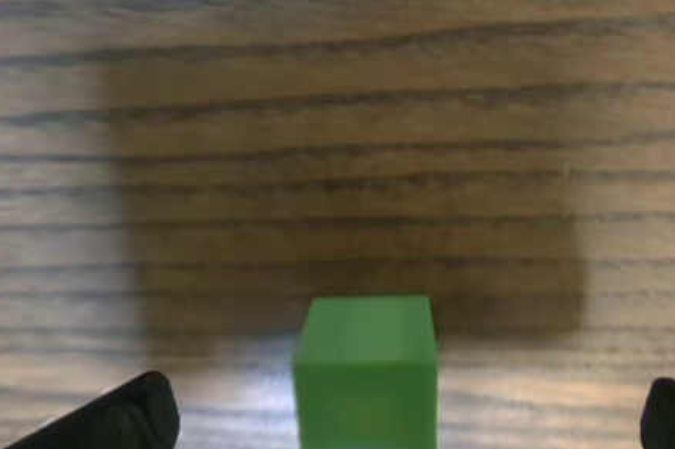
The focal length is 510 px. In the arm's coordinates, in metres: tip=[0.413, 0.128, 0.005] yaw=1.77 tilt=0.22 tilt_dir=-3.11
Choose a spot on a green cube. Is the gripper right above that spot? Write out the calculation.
Green cube: pixel (364, 382)
Where the gripper would land: (407, 403)
Error right in the picture ≈ -0.009 m
Error up in the picture ≈ 0.007 m
Picture right, in the arm's axes = (cos(yaw), sin(yaw)) = (cos(1.77), sin(1.77)) = (-0.198, 0.980)
Picture up, in the arm's axes = (-sin(yaw), cos(yaw)) = (-0.980, -0.198)
Move = error right × picture right + error up × picture up = -0.009 × (-0.198, 0.980) + 0.007 × (-0.980, -0.198) = (-0.005, -0.010) m
Goal = tip + move = (0.413, 0.128) + (-0.005, -0.010) = (0.408, 0.118) m
Length of the move = √((-0.005)² + (-0.010)²) = 0.011 m
Lined up (within 0.02 m)? 0.011 < 0.02, so yes
